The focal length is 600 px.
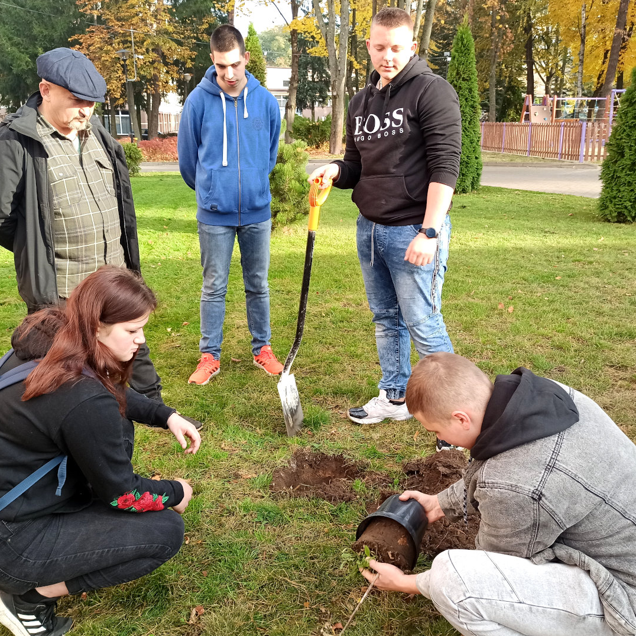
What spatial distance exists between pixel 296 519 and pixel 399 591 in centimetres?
74

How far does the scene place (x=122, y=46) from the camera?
30.5 metres

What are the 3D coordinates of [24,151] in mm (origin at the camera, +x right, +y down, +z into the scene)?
(-1333, -756, 2747)

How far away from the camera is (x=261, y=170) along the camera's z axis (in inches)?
158

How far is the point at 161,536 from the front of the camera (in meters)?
2.17

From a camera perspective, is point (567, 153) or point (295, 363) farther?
point (567, 153)

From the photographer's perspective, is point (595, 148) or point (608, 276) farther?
point (595, 148)

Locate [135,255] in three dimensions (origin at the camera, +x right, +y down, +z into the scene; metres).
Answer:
(-1.04, -0.36, 3.45)

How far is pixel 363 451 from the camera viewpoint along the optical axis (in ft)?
10.8

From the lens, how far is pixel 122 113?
47.2m

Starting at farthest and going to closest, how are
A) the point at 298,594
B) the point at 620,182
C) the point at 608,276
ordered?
1. the point at 620,182
2. the point at 608,276
3. the point at 298,594

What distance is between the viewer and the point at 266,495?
9.70 ft

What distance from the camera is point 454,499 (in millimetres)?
2241

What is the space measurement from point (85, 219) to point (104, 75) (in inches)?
1237

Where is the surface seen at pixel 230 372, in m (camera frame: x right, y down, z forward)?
(-0.63, 0.39, 4.36)

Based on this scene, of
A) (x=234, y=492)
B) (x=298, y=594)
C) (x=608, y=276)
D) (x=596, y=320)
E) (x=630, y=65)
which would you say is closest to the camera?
(x=298, y=594)

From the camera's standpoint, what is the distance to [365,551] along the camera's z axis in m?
2.37

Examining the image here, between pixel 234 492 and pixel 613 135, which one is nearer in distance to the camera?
pixel 234 492

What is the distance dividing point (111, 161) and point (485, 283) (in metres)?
4.27

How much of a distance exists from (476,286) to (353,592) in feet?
14.4

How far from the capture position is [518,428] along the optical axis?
1.68m

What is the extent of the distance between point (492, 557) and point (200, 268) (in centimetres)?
593

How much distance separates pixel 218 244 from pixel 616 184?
7805 mm
